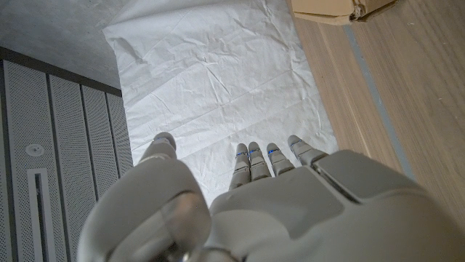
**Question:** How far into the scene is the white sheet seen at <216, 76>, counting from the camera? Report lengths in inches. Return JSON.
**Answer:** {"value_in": 25.9}

